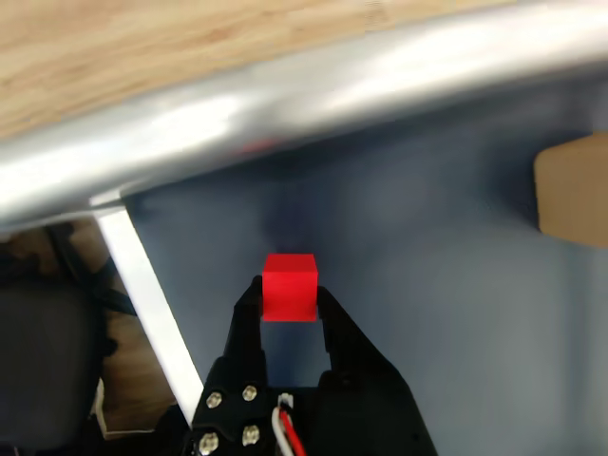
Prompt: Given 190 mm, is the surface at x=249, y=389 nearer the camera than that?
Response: yep

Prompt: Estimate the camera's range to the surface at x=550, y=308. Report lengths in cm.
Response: The camera is 17 cm from the surface at x=550, y=308.

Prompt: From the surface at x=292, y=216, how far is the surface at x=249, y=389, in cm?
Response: Somewhere around 10 cm.

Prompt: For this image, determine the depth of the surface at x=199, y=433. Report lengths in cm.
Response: About 7 cm from the camera.

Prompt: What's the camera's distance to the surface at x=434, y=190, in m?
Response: That's 0.16 m.

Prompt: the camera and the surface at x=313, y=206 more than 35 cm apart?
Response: nope

